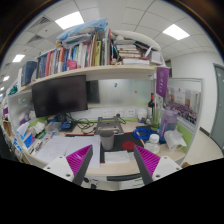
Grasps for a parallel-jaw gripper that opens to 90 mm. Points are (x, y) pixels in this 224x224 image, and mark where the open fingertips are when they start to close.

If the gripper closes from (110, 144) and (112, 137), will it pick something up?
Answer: Yes

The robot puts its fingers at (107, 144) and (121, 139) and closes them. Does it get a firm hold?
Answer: No

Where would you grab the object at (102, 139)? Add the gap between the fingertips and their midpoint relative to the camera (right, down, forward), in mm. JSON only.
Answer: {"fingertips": [[99, 142], [115, 140]], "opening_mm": 90, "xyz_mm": [-29, 162, 458]}

